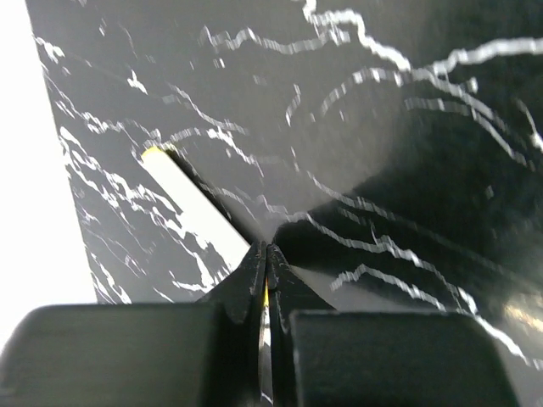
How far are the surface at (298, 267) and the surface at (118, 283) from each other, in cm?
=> Around 23.9cm
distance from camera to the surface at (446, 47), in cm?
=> Around 8.2cm
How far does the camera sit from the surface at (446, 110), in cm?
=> Around 8.7cm
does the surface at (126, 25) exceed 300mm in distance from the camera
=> No
